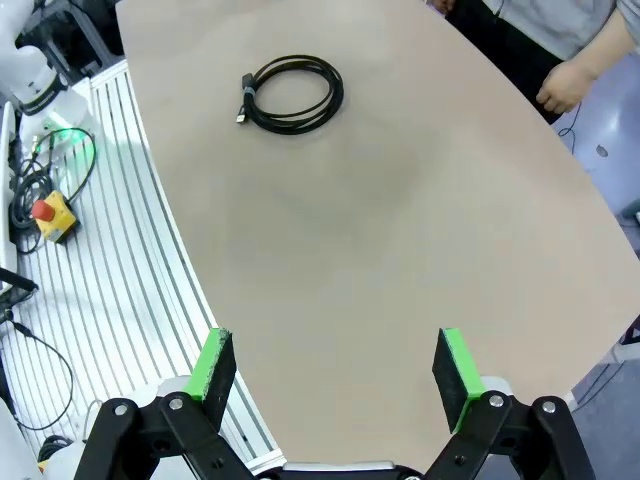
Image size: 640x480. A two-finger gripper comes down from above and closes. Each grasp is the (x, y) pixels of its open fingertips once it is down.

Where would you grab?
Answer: [[240, 102], [263, 97]]

